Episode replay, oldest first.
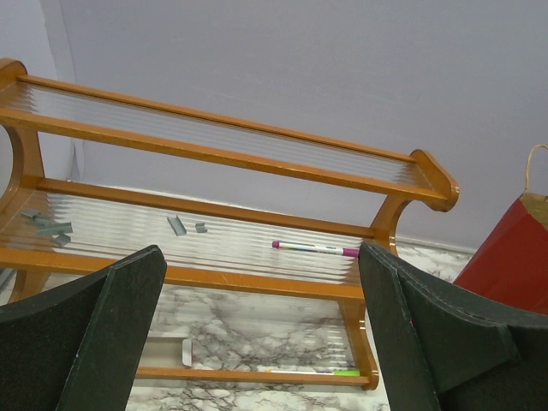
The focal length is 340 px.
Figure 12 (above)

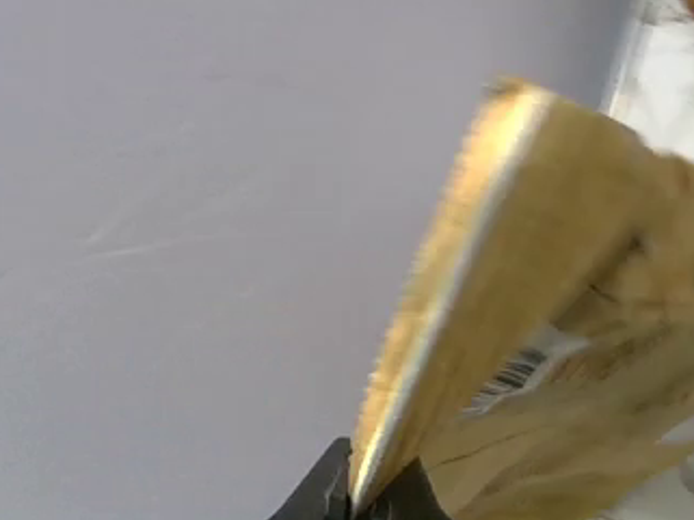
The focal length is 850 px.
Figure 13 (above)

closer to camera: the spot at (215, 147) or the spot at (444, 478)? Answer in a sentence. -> From the camera's viewpoint, the closer of the spot at (215, 147) and the spot at (444, 478) is the spot at (444, 478).
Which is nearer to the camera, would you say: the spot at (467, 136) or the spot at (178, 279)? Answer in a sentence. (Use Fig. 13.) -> Of the two, the spot at (467, 136) and the spot at (178, 279), the one nearest the camera is the spot at (178, 279).
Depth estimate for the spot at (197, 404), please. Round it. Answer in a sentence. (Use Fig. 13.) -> The camera's distance to the spot at (197, 404) comes out to 0.35 m.
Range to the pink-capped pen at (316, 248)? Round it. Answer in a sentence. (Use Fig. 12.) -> The distance between the lens and the pink-capped pen at (316, 248) is 0.45 m.
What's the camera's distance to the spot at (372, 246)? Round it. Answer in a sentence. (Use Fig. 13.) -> Along the camera's viewing axis, the spot at (372, 246) is 0.38 m out.
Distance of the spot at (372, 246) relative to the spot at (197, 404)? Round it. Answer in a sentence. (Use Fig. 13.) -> The spot at (197, 404) and the spot at (372, 246) are 0.10 m apart.
